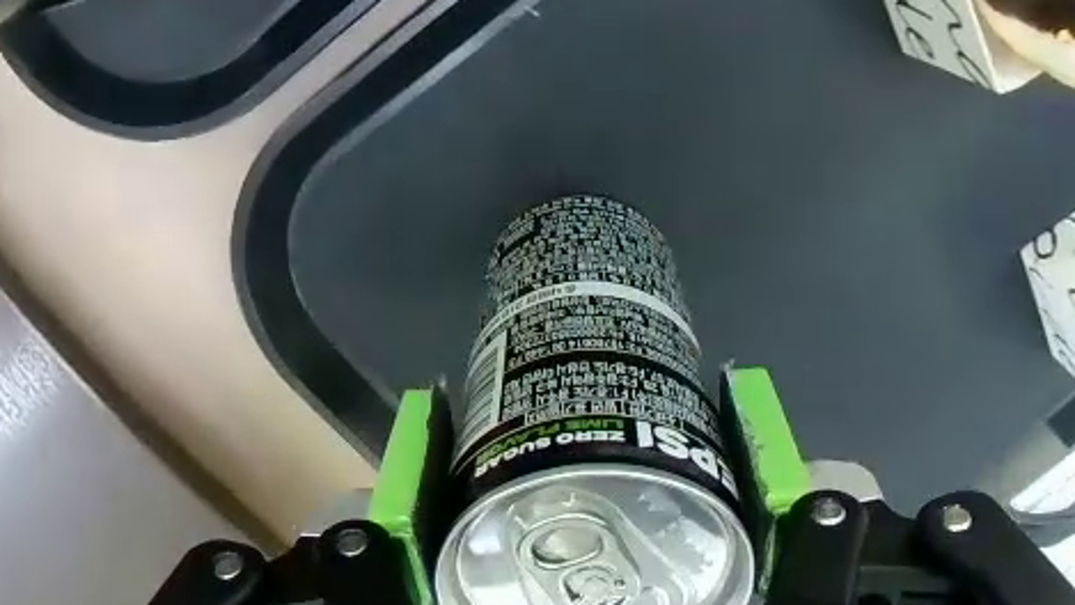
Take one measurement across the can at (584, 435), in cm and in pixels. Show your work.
True size ~ 4.1 cm
Edge pixels: (464, 418), (725, 456)
Apparent size = sqrt((725 - 464)**2 + (456 - 418)**2) = 264 px
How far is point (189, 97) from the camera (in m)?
0.218
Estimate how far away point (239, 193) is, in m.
0.229
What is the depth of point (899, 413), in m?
0.271
